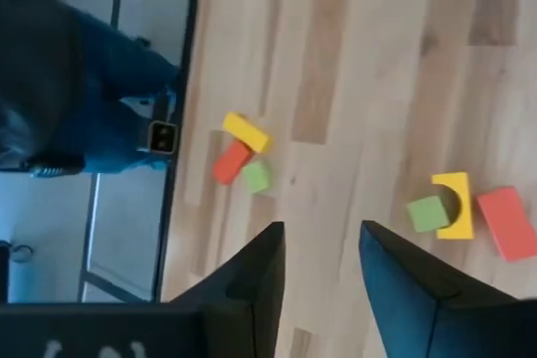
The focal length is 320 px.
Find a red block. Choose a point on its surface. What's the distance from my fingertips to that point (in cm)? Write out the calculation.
Where the fingertips would meet: pixel (321, 236), depth ~ 10.9 cm
Red block: pixel (518, 244), depth ~ 27.3 cm
Ahead = object depth - fingertip depth = 27.3 - 10.9 = 16.4 cm
Right of the fingertips ~ 18.4 cm
Down from the fingertips ~ 3.5 cm
Straight-line distance = sqrt(ahead**2 + right**2 + down**2) = sqrt(16.4**2 + 18.4**2 + 3.5**2) = 24.9 cm
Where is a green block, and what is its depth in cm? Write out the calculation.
Position in the image: (428, 213)
Opposite edges: (412, 219), (444, 209)
Apparent span = sqrt((444 - 412)**2 + (219 - 209)**2) = 34 px
True span ~ 3.0 cm
Depth = focal length * true span / apparent span = 320 * 3.0 / 34 = 28.2 cm
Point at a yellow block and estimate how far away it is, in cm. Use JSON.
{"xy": [238, 125], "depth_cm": 42.4}
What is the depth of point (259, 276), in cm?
6.9
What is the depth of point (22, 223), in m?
2.12
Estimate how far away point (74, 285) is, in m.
1.84
